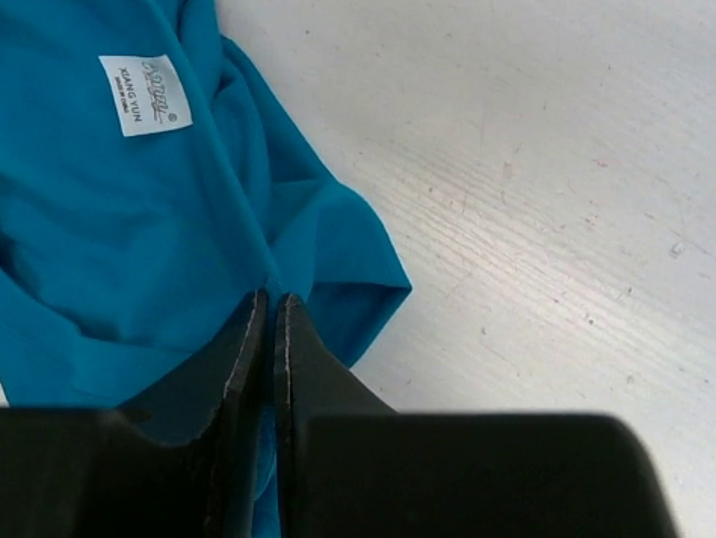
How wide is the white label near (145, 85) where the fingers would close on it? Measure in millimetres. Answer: I'd estimate 22mm.
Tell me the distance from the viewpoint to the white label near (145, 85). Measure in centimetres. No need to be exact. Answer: Around 19cm.
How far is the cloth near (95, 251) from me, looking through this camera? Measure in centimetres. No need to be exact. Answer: I'd say 19cm.
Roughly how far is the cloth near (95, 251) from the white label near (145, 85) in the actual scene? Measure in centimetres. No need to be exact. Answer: About 6cm.
